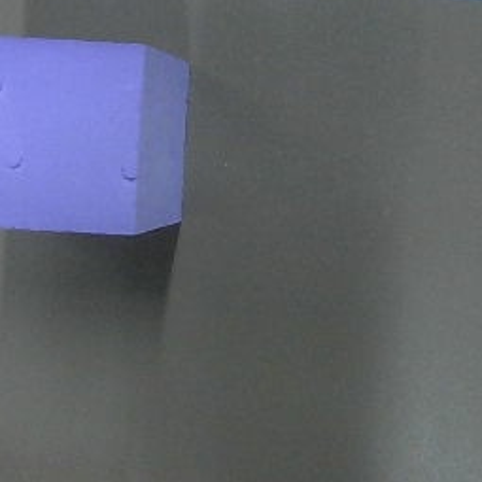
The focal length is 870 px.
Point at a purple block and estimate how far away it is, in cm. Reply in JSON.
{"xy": [68, 129], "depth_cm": 27.4}
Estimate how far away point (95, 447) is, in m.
0.331
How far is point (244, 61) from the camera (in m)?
0.334
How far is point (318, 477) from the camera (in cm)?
32.7
